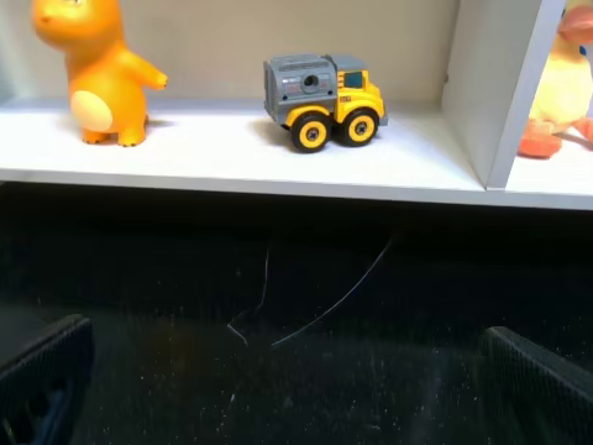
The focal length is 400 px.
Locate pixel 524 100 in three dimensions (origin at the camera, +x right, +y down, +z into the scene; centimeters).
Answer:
(13.8, -7.4, 25.3)

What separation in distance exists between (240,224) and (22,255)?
0.700 feet

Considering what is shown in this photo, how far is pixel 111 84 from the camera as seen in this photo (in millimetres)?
323

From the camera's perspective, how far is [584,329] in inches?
11.83

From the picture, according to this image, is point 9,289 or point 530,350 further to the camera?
point 9,289

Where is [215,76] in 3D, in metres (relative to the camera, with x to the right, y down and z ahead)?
(-0.093, -0.168, 0.453)

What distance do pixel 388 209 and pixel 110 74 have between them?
0.296 metres

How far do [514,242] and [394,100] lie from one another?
189 millimetres

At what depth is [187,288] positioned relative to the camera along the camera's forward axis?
33.1 cm

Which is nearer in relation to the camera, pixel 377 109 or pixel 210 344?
pixel 210 344

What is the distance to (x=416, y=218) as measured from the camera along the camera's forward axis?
0.419 meters

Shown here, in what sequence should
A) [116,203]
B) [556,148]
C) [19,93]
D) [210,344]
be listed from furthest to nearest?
[19,93]
[116,203]
[556,148]
[210,344]

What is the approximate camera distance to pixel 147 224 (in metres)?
0.411

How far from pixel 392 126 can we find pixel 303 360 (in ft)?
0.760

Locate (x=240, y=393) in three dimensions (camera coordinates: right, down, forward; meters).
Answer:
(-0.036, 0.109, 0.251)

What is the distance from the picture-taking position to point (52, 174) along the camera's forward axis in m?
0.316

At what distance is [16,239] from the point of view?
389 millimetres

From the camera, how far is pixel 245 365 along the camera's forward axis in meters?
0.269

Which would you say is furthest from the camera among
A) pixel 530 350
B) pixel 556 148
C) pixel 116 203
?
pixel 116 203

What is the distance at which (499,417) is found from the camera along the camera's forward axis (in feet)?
0.302

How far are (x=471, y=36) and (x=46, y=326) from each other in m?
0.415

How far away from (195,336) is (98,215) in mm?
219
